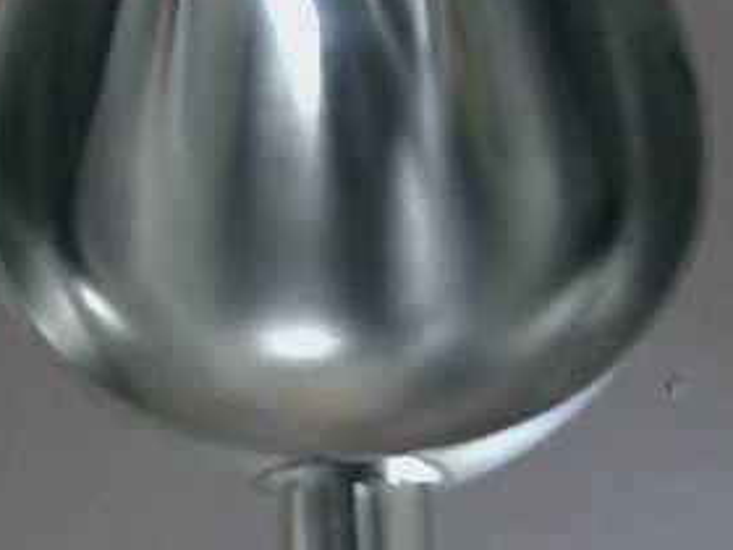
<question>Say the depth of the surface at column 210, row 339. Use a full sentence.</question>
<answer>The camera is separated from the surface at column 210, row 339 by 11.6 cm.</answer>
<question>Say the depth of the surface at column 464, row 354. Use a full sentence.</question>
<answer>The camera is separated from the surface at column 464, row 354 by 11.6 cm.</answer>
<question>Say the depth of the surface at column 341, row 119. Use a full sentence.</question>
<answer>The camera is separated from the surface at column 341, row 119 by 11.7 cm.</answer>
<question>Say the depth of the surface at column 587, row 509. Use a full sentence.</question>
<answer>The camera is separated from the surface at column 587, row 509 by 45.3 cm.</answer>
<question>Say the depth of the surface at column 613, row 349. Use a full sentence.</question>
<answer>The camera is separated from the surface at column 613, row 349 by 12.8 cm.</answer>
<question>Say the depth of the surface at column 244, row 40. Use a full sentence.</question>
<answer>The camera is separated from the surface at column 244, row 40 by 11.9 cm.</answer>
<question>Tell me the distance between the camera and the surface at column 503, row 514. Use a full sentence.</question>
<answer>In this image, the depth of the surface at column 503, row 514 is roughly 44.6 cm.</answer>
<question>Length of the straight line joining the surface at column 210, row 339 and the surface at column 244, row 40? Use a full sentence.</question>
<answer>As the crow flies, the surface at column 210, row 339 to the surface at column 244, row 40 is 2.9 cm.</answer>
